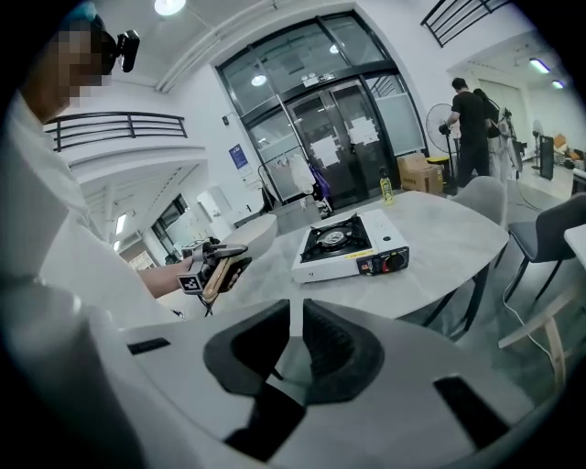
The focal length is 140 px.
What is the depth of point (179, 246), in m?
3.92
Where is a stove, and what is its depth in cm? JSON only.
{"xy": [352, 248], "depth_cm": 36.7}
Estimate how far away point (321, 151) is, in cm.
250.3
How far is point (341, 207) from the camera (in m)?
2.95
